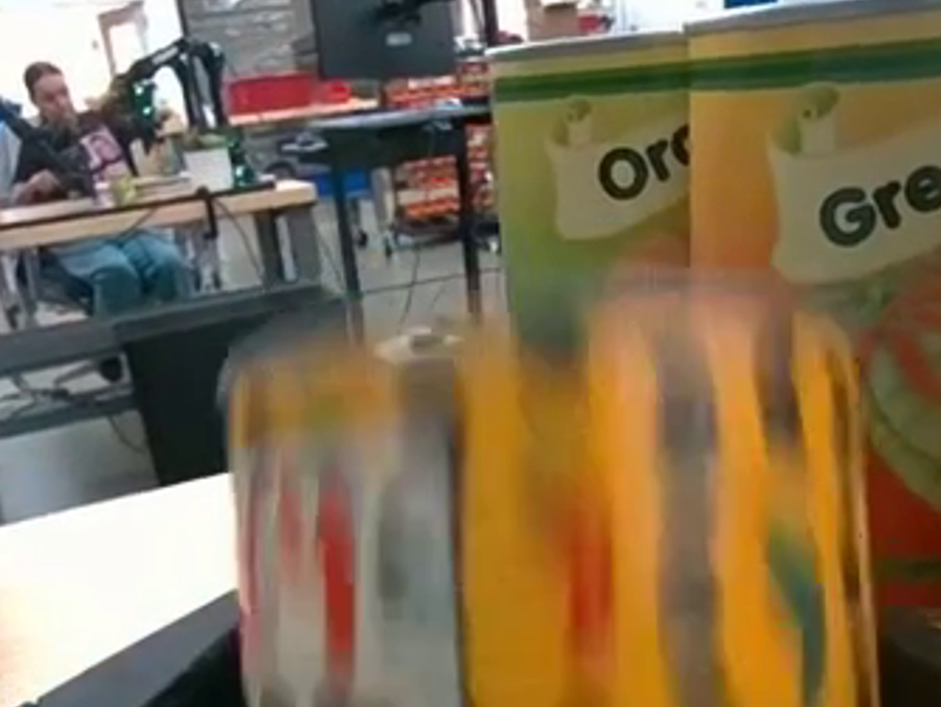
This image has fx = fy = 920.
How much space is there between your fingertips and the striped can seen at (556, 629)? (in centimeters)
Answer:
4.6 cm
